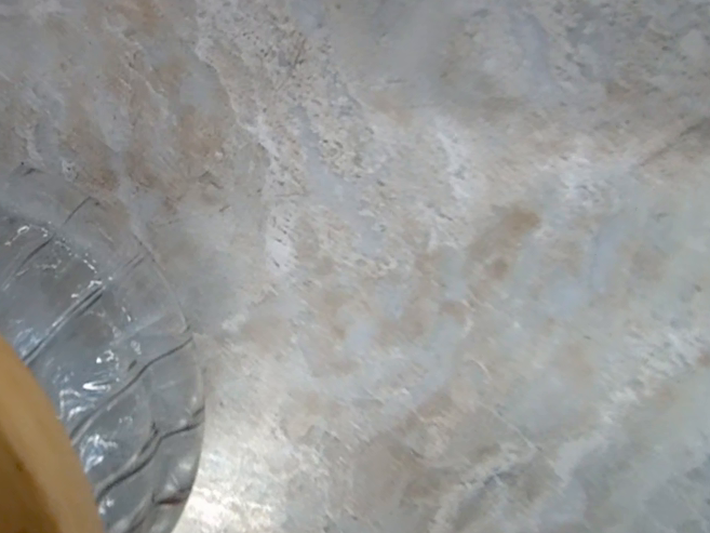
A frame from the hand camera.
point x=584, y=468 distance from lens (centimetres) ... 20.2
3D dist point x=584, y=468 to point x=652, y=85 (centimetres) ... 8.5
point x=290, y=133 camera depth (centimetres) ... 17.7
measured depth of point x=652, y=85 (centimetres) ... 18.1
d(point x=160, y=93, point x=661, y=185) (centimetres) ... 11.4
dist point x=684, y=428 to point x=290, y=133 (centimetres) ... 11.0
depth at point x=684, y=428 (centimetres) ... 20.1
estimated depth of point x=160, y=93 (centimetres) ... 17.1
